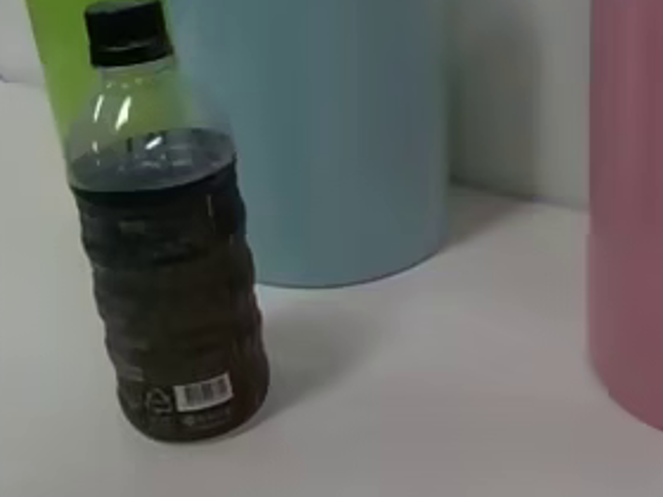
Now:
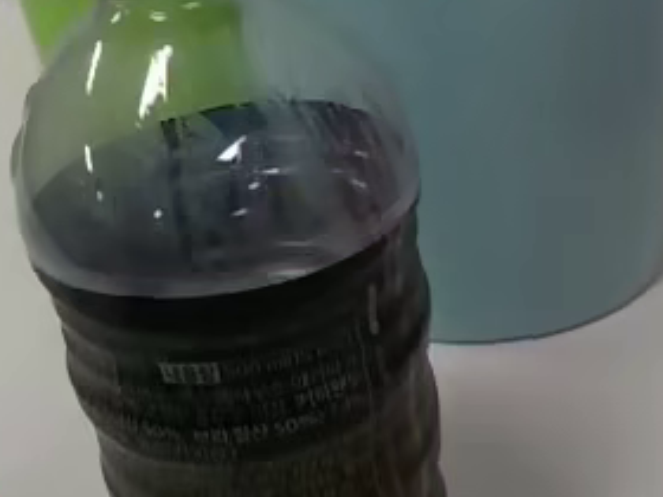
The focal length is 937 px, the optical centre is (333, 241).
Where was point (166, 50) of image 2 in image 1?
[128, 100]
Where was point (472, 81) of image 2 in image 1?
[300, 130]
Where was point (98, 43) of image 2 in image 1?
[101, 96]
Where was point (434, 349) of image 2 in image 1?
[290, 290]
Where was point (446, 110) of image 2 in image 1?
[287, 145]
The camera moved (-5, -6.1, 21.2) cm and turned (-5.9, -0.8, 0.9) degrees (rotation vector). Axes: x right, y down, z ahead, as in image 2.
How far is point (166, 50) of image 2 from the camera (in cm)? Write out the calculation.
Match in image 1: (128, 100)
Lens distortion: small
Without the rotation = (128, 100) rotated by (5.9, 0.8, -0.9) degrees = (135, 3)
Disparity in y = 3 - 50 = -47 px
Pixels from centre = 3 - 241 = -238 px
Depth = (focal length * move down - pixels from centre * move ahead) / disparity = (937 * (-6.1) - (-238) * 21.2) / (-47) = (-5715.7 - (-5045.6)) / (-47) = -670.1 / (-47) = 14.3 cm
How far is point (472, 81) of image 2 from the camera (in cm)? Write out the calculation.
Match in image 1: (300, 130)
Lens distortion: small
Without the rotation = (300, 130) rotated by (5.9, 0.8, -0.9) degrees = (310, 31)
Disparity in x = 310 - 472 = -162 px
Pixels from centre = 310 - 333 = -23 px
Depth = (focal length * move right - pixels from centre * move ahead) / disparity = (937 * (-5) - (-23) * 21.2) / (-162) = (-4685 - (-487.6)) / (-162) = -4197.4 / (-162) = 25.9 cm
